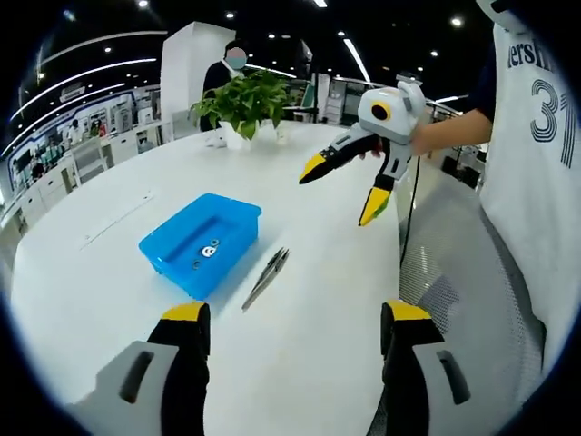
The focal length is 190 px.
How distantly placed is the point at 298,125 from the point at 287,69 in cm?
461.6

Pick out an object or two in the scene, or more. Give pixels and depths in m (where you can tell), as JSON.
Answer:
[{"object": "washers", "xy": [210, 250]}, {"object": "tweezers", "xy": [265, 277], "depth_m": 0.254}, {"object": "container", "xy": [168, 255], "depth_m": 0.254}]

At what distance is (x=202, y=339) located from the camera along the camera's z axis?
7.6cm

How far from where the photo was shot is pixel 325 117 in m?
5.809

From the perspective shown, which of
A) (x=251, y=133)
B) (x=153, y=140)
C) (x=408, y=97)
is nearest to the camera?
(x=408, y=97)

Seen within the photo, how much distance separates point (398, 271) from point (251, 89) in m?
0.689

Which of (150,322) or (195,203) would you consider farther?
(195,203)

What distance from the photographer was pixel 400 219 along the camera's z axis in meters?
0.403

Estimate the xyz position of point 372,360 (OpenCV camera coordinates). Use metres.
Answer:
(0.089, 0.159, 0.159)

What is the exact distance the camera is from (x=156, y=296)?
0.198 metres

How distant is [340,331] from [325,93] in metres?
6.793

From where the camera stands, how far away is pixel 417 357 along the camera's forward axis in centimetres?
4.9

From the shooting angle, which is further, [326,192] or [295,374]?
[326,192]

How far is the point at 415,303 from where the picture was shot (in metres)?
0.228

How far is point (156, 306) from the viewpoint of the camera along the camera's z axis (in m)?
0.186

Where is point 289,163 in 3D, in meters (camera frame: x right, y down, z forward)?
(-0.016, -0.187, 0.633)

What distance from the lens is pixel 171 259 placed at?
253 mm

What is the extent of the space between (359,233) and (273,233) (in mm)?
160
